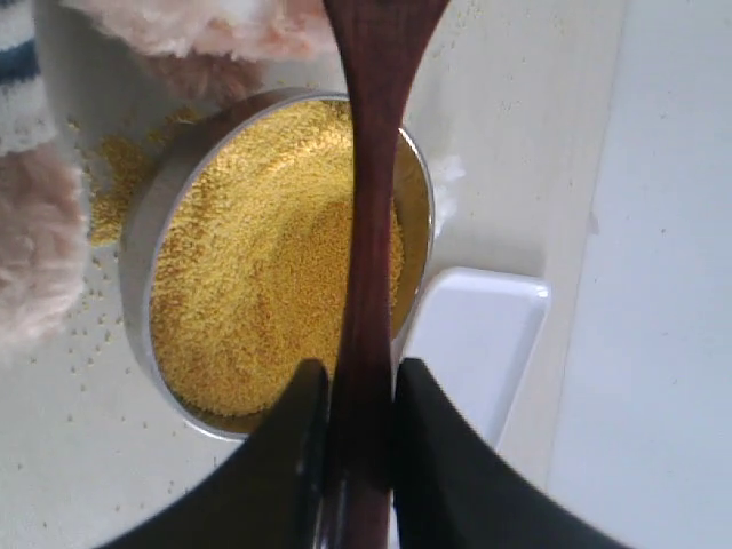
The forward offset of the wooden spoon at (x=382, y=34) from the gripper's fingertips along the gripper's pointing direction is 11 mm.
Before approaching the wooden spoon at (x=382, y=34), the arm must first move 4 mm right and 73 mm up.
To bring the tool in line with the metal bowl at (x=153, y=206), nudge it left.
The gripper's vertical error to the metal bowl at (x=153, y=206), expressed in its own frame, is 24 mm up.
